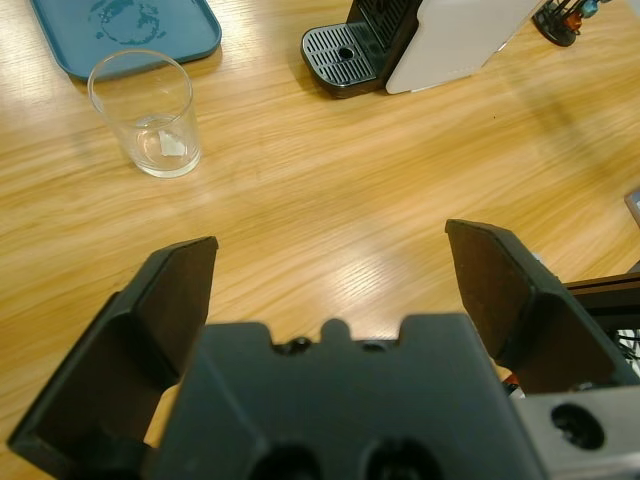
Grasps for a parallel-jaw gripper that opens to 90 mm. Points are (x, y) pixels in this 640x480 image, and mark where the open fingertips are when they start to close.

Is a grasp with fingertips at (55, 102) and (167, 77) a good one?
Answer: No

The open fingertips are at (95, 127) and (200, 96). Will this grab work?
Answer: Yes

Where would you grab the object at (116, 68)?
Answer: [[88, 115], [201, 93]]

